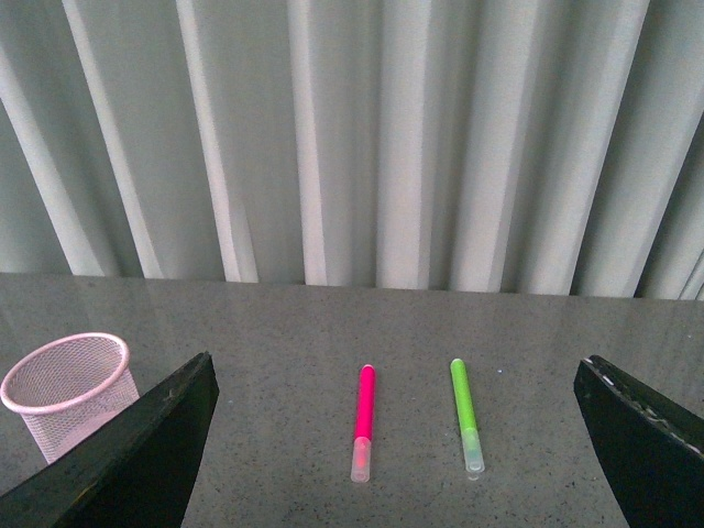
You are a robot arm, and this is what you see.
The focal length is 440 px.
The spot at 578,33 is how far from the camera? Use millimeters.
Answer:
492 mm.
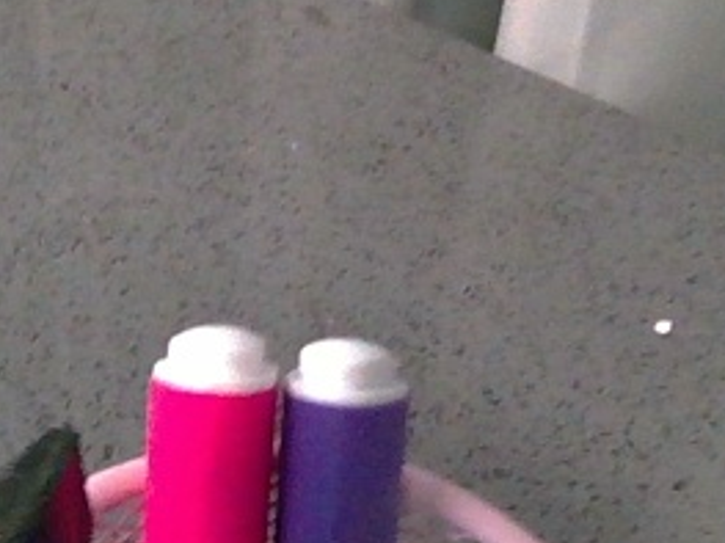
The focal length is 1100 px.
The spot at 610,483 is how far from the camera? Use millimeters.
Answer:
273 mm.
